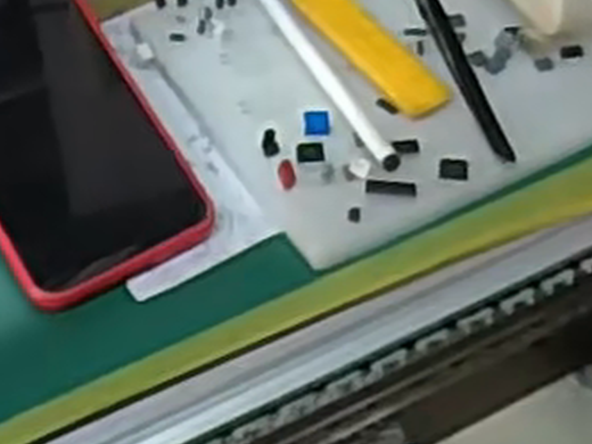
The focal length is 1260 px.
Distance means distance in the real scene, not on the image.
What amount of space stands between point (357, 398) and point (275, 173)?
90 mm

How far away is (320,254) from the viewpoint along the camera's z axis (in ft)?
1.532

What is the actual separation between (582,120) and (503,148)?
3.9 centimetres

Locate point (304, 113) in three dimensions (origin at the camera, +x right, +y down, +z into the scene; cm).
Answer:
(0.3, -4.4, 50.5)

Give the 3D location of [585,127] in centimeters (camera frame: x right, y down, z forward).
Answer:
(11.5, -3.8, 50.5)

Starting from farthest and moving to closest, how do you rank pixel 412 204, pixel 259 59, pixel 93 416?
1. pixel 259 59
2. pixel 412 204
3. pixel 93 416

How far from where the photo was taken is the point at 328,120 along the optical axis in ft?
1.649

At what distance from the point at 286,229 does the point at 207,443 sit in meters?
0.086

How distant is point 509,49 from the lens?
1.748 feet

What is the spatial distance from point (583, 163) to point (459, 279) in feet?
0.243

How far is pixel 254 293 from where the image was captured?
461 mm

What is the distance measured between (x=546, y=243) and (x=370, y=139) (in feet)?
0.255

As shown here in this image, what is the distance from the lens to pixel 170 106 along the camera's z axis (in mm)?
522

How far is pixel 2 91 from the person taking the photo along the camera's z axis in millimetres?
752

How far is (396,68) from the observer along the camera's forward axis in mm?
519

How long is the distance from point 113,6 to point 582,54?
202 millimetres

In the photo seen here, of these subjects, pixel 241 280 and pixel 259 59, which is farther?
pixel 259 59

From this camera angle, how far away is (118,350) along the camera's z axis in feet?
1.464

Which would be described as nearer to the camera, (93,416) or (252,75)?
(93,416)

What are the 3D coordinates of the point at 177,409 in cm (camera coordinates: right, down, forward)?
(-4.1, 6.4, 43.8)

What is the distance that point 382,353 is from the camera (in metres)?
0.464

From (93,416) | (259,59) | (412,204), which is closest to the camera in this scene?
(93,416)

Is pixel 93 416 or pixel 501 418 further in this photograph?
pixel 501 418
